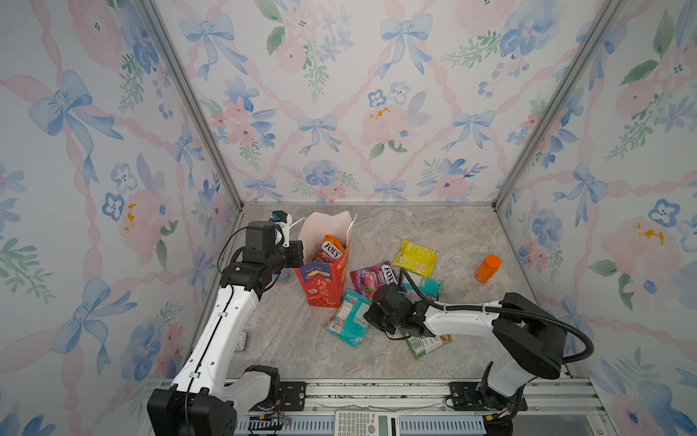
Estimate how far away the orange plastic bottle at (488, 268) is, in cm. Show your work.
True span ≈ 11.0 cm
Opposite edges: (479, 280), (496, 255)
Apparent span = √((496 - 479)² + (280 - 255)²) = 30 px
Focal length ≈ 270 px
Distance from the camera = focal length × true span / apparent span = 270 × 11.0 / 30 = 99.0 cm
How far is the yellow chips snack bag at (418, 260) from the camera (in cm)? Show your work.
True span ≈ 13.9 cm
Opposite edges: (400, 253), (435, 266)
Apparent span = √((435 - 400)² + (266 - 253)²) = 37 px
Distance from the camera = focal length × true span / apparent span = 270 × 13.9 / 37 = 101.4 cm
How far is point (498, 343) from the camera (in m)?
0.85
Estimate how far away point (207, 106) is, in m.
0.92
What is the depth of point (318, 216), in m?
0.83
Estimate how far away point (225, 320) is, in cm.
46.0
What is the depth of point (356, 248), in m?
1.08
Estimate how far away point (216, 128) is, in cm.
98.2
